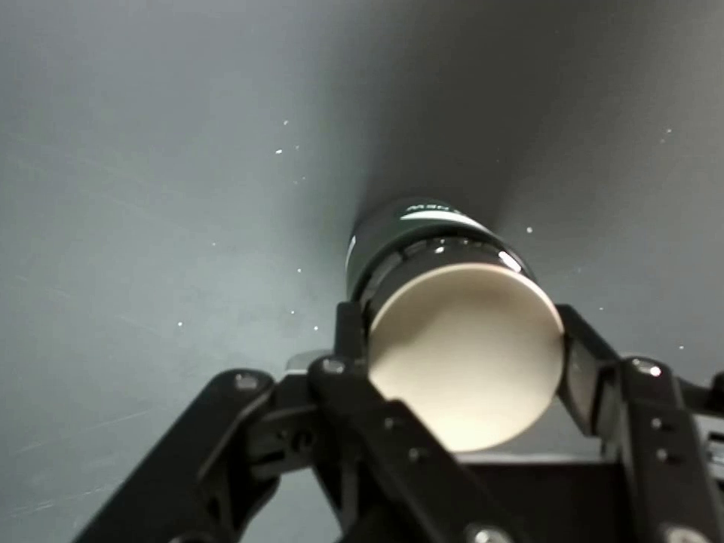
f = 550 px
[INFO] camera depth of the cap at column 468, row 370: 15.0 centimetres
[INFO] depth diff the spot at pixel column 316, row 115 - the spot at pixel column 672, row 490: 16.7 centimetres
[INFO] depth reading for the spot at pixel column 164, row 244: 25.8 centimetres
[INFO] depth offset the spot at pixel column 520, row 438 relative to the spot at pixel column 534, row 35: 5.0 centimetres
